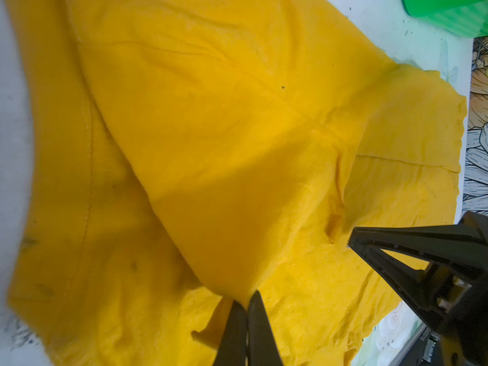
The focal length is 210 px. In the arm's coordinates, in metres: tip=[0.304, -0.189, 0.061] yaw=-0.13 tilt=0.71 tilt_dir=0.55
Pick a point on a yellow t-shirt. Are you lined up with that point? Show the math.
Yellow t-shirt: pixel (235, 132)
Where the gripper would land if lowered vertically: (206, 270)
Offset right in the picture ≈ 0.015 m
Offset up in the picture ≈ 0.078 m
Picture right, in the arm's axes = (cos(yaw), sin(yaw)) = (cos(-0.13), sin(-0.13)) = (0.992, -0.130)
Picture up, in the arm's axes = (-sin(yaw), cos(yaw)) = (0.130, 0.992)
Move = offset right × picture right + offset up × picture up = 0.015 × (0.992, -0.130) + 0.078 × (0.130, 0.992) = (0.025, 0.075) m
Goal = tip + move = (0.304, -0.189) + (0.025, 0.075) = (0.329, -0.114) m
Distance to move = √(0.025² + 0.075²) = 0.079 m
Lined up (within 0.02 m)? 0.079 ≥ 0.02, so no
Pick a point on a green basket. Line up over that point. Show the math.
Green basket: pixel (470, 17)
Where the gripper would land if lowered vertically: (206, 270)
Offset right in the picture ≈ 0.353 m
Offset up in the picture ≈ 0.242 m
Picture right, in the arm's axes = (cos(yaw), sin(yaw)) = (cos(-0.13), sin(-0.13)) = (0.992, -0.130)
Picture up, in the arm's axes = (-sin(yaw), cos(yaw)) = (0.130, 0.992)
Move = offset right × picture right + offset up × picture up = 0.353 × (0.992, -0.130) + 0.242 × (0.130, 0.992) = (0.382, 0.194) m
Goal = tip + move = (0.304, -0.189) + (0.382, 0.194) = (0.686, 0.005) m
Distance to move = √(0.382² + 0.194²) = 0.428 m
Already lined up (within 0.02 m)? 0.428 ≥ 0.02, so no
